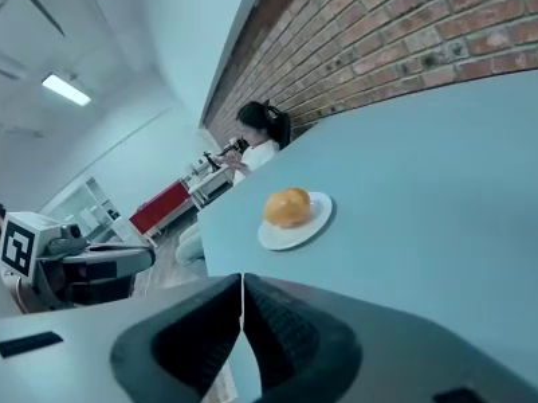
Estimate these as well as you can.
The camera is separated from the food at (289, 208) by 33.5 centimeters.
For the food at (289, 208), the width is 7.7 centimeters.
